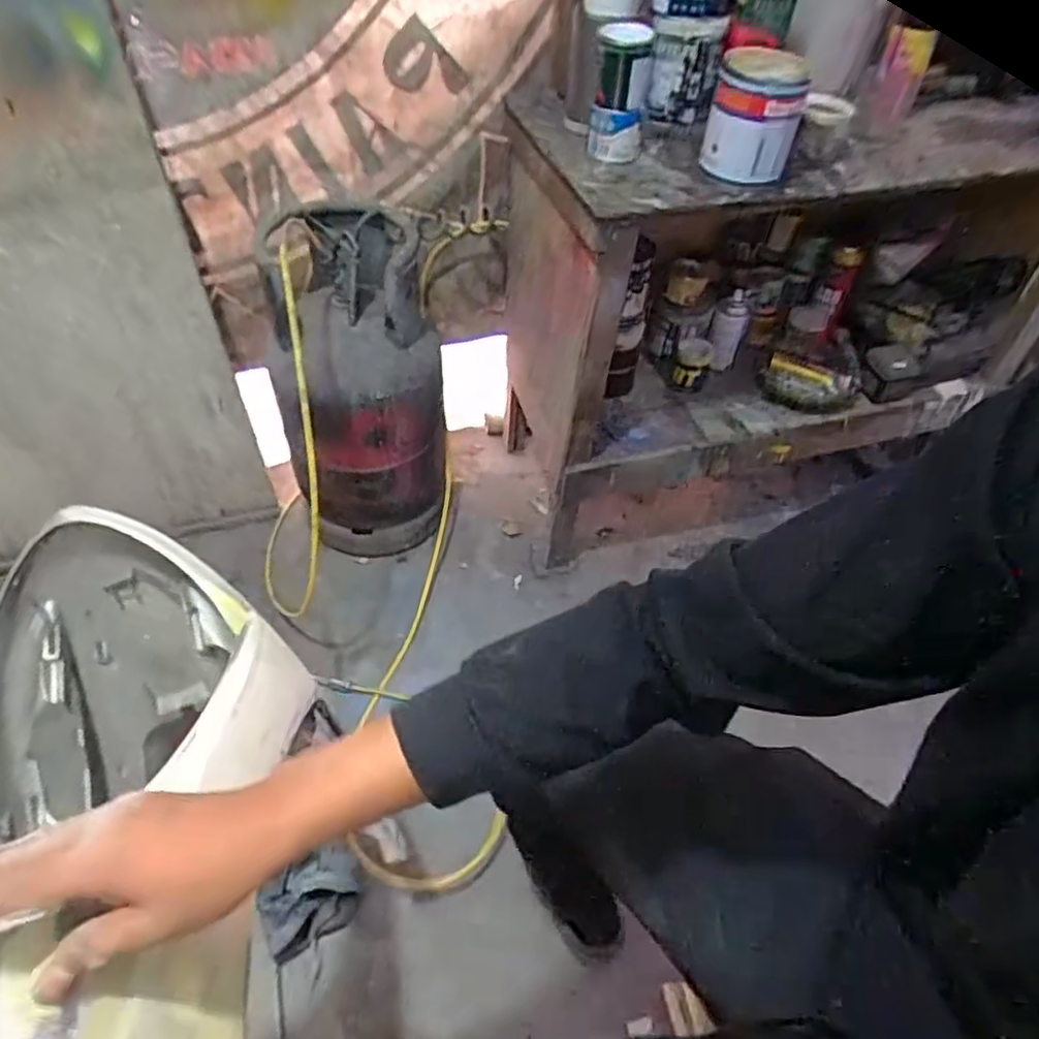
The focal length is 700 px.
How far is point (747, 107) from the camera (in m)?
0.851
